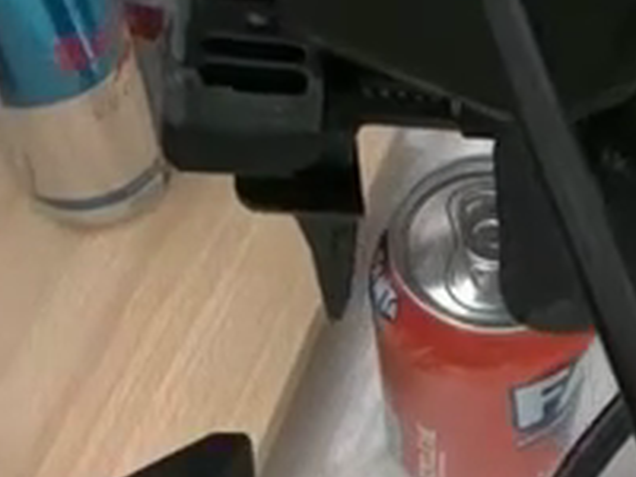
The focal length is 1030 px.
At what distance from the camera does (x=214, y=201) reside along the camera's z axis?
0.375 meters

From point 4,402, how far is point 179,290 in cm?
6.4

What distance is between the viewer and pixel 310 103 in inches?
8.66

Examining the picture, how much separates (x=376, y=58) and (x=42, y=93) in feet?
0.636

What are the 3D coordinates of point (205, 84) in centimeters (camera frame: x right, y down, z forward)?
(-2.2, -3.1, 22.1)

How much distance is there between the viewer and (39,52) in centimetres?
30.3

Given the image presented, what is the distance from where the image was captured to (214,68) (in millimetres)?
221

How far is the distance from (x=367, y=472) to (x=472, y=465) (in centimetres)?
6.2

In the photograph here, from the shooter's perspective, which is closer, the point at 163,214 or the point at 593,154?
the point at 593,154

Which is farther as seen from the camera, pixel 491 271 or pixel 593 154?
pixel 491 271

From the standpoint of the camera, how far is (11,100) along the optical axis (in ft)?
1.041

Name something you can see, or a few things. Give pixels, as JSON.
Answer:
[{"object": "red can", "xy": [484, 329]}]

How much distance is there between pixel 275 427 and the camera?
0.333 meters

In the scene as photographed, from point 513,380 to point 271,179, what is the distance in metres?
0.082

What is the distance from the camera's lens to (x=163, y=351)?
1.133ft

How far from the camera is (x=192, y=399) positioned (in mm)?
335

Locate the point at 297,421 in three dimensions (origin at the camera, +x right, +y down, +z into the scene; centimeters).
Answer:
(-0.6, 6.6, 37.6)
